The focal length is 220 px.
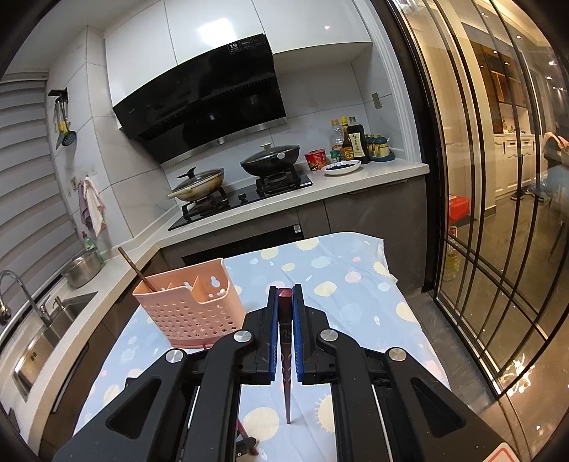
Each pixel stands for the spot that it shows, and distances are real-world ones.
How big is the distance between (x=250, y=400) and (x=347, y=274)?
0.313 m

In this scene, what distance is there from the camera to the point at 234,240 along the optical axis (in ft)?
3.117

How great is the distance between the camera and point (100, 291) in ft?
1.927

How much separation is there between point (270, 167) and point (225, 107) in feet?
1.612

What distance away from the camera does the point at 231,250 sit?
0.972 m

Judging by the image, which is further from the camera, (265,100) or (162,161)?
(162,161)

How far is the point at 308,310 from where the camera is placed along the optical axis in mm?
101

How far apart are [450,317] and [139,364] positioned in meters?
1.341

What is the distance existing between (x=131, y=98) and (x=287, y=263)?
3.831 ft

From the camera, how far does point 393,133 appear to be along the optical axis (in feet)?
3.245

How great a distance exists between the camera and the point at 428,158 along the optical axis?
32.41 inches

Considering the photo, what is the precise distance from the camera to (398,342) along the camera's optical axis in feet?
0.895

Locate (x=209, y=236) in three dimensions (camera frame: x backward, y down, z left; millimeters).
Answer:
(-936, -11, 338)

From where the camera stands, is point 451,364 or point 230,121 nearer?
point 451,364

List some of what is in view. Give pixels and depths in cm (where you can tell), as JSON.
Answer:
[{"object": "maroon chopstick", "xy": [286, 373]}, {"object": "stove", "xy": [242, 192]}, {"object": "pink perforated utensil holder", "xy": [192, 305], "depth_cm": 32.3}, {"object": "sink", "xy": [46, 330]}]

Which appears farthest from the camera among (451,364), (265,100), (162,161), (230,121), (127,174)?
(162,161)

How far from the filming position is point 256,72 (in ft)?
2.723

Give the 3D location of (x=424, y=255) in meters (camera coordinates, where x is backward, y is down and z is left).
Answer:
(-1.039, 0.092, -0.757)
